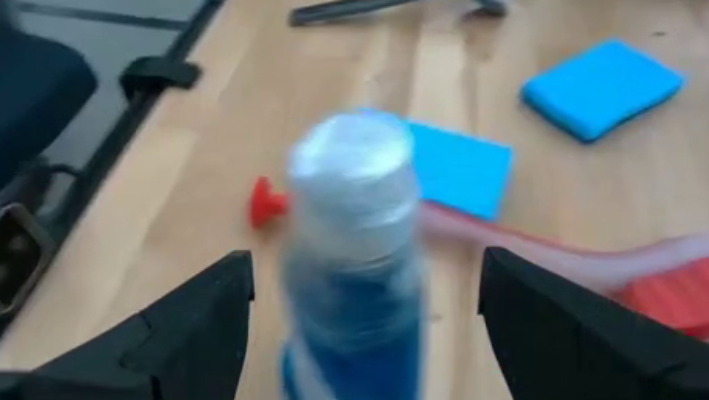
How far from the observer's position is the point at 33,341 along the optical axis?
0.24m

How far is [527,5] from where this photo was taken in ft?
1.53

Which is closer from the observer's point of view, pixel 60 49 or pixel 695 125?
pixel 695 125

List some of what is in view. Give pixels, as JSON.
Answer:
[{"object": "bottle", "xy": [349, 274]}]

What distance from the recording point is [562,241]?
299 mm

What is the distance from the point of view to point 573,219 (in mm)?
310

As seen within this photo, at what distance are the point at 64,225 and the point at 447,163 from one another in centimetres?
23.3

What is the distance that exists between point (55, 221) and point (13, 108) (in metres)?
0.64

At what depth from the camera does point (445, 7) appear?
1.513 feet

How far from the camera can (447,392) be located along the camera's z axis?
240mm

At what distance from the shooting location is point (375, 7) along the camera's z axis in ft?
1.44

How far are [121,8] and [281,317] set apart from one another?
1900 mm

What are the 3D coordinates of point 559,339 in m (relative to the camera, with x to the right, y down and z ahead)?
(0.031, 0.021, 0.080)

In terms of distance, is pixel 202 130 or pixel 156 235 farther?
pixel 202 130

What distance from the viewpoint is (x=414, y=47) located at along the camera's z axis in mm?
418

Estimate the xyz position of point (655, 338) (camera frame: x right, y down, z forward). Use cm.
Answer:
(4.0, 1.8, 7.0)

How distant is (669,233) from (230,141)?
0.28 meters

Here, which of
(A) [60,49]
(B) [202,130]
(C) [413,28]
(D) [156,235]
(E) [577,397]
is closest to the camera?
(E) [577,397]
